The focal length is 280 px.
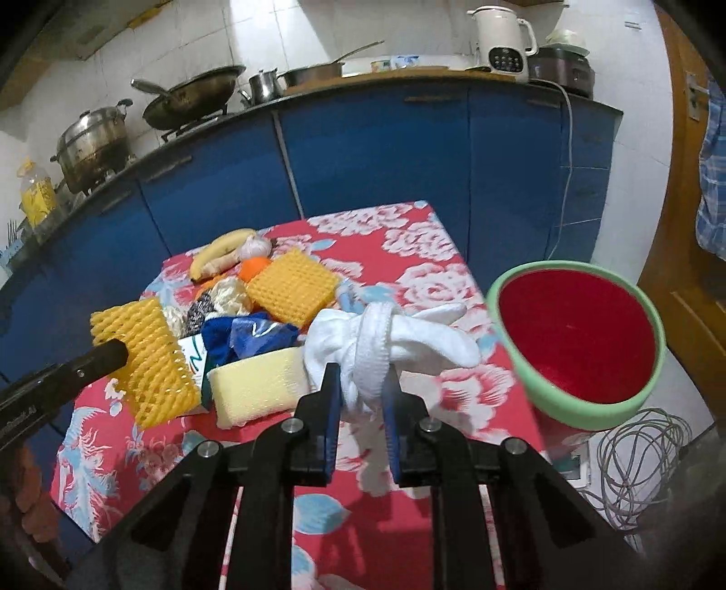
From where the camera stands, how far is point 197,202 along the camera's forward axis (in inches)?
22.21

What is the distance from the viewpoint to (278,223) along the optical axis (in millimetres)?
654

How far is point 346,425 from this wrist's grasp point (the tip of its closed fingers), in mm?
89

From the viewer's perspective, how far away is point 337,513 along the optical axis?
0.14 meters

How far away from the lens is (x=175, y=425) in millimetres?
207

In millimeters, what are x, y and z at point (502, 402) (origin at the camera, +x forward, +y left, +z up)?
(185, -108, -78)

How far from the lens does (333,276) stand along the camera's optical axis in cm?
30.6

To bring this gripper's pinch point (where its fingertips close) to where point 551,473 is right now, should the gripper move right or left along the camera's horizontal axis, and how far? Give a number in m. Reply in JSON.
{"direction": "right", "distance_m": 0.050}

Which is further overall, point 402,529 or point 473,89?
point 473,89

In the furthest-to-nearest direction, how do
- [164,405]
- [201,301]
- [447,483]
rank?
[201,301] → [164,405] → [447,483]

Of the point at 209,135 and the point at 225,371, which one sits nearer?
the point at 225,371

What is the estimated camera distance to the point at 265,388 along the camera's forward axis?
20.5cm

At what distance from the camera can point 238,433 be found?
0.20m

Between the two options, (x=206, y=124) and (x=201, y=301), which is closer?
(x=201, y=301)

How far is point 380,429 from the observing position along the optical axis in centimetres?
19.0

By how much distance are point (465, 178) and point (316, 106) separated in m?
0.43

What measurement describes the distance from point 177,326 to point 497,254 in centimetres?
91.1

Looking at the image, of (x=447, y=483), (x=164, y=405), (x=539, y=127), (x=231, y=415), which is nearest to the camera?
(x=447, y=483)

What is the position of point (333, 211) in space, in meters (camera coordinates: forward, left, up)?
(0.666, 0.070, 0.221)

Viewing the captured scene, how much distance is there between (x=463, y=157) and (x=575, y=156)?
0.49 metres

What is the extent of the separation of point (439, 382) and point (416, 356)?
11.0cm

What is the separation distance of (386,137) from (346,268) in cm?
41.3

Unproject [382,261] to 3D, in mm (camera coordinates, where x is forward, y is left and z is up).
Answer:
(353, -26, 49)

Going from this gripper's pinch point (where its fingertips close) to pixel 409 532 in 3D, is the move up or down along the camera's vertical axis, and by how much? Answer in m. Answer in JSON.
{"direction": "down", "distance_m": 0.108}

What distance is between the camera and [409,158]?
613mm

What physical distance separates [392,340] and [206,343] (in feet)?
0.68

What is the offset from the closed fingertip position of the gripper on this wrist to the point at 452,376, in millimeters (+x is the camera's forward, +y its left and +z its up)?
(83, -73, -25)
